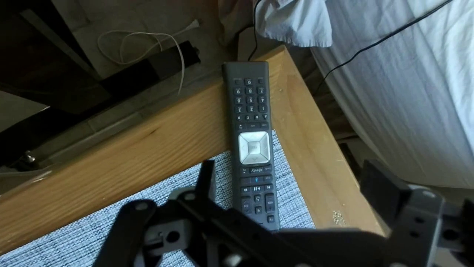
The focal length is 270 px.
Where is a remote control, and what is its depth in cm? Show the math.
Location: (246, 74)
Endpoints: (232, 147), (272, 145)
Span in the image = sqrt((272 - 232)^2 + (147 - 145)^2) = 40 px
Real span ≈ 4.4 cm
Depth = focal length * real span / span in the image = 270 * 4.4 / 40 = 29.7 cm
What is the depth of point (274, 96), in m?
0.330
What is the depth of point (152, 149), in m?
0.292
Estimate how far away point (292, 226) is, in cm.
33.0
